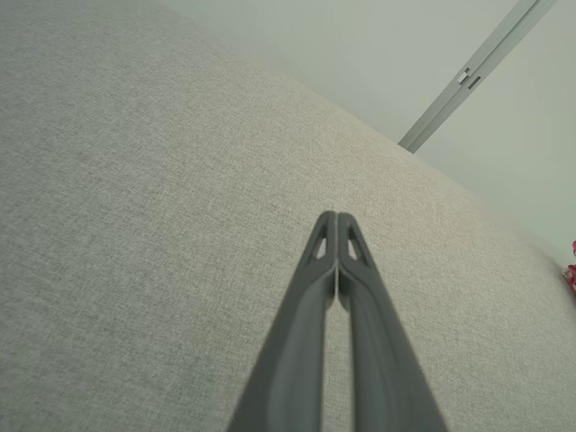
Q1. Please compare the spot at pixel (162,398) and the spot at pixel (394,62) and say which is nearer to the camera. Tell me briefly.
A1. The spot at pixel (162,398), it seems.

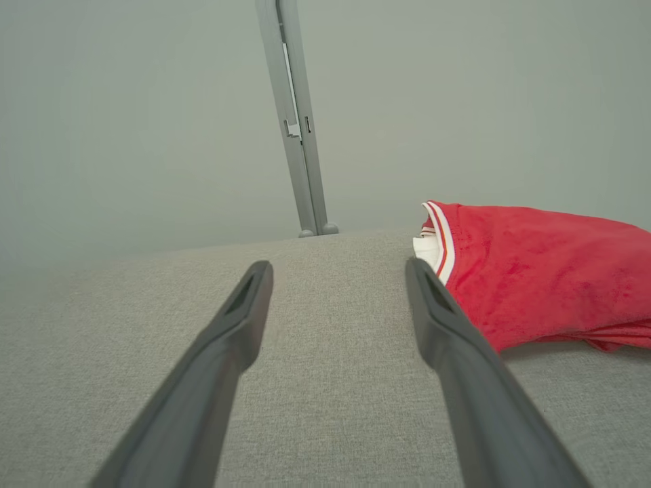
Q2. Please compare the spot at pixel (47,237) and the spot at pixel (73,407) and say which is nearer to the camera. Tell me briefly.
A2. The spot at pixel (73,407), it seems.

